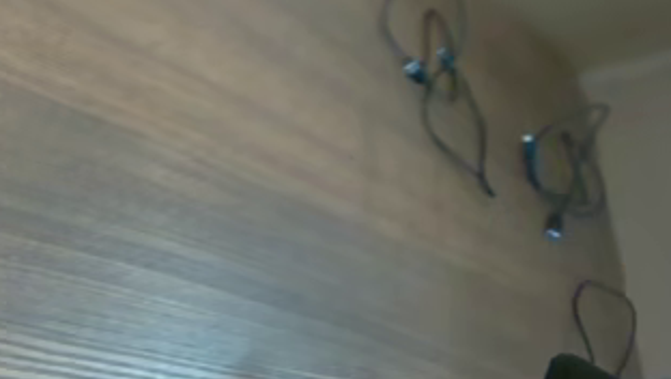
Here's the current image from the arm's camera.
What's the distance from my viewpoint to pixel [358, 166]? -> 57.5 centimeters
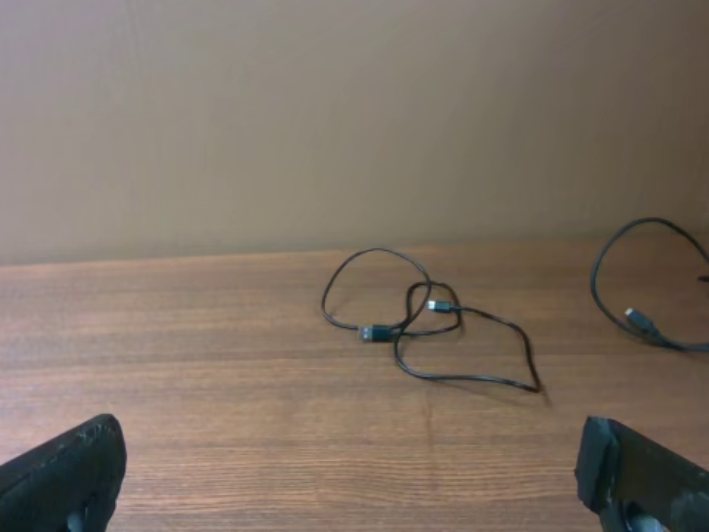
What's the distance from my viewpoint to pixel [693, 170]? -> 60.7 centimeters
